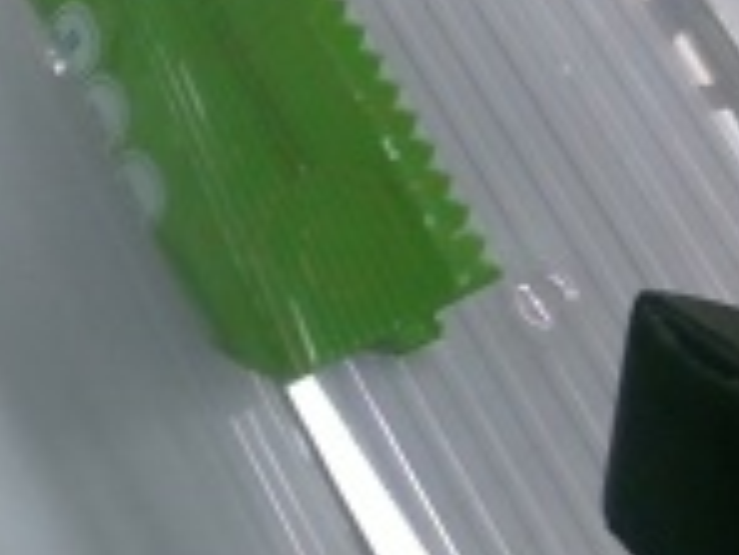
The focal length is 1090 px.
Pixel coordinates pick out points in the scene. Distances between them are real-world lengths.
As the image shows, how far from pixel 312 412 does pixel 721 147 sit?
11.2 centimetres

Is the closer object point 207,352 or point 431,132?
point 207,352

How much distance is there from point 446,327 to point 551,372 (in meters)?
0.02

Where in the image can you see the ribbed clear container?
[636, 187]

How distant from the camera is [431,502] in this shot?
233 mm

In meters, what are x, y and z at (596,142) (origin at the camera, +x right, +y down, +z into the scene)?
(0.049, -0.030, 0.263)

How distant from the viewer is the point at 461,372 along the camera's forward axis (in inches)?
9.50

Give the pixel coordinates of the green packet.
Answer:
[212, 112]

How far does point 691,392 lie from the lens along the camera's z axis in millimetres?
94

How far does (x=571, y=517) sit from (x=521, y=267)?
2.10 inches

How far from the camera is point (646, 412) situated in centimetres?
10.0

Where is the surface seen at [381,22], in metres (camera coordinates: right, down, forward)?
(0.002, -0.059, 0.258)

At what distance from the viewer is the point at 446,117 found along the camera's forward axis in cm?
25.6

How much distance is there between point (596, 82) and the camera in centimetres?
26.7

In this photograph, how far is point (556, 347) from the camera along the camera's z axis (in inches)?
9.76

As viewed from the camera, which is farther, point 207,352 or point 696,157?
point 696,157

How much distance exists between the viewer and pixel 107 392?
22.3 centimetres

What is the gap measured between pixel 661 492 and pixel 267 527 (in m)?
0.14
